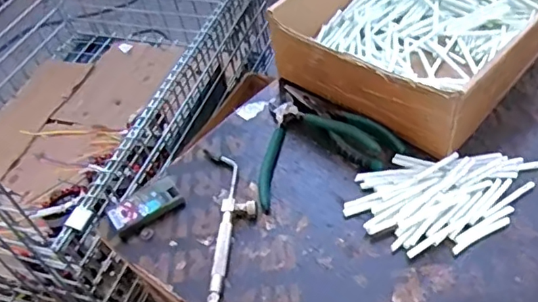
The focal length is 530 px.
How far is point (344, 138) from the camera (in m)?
0.534
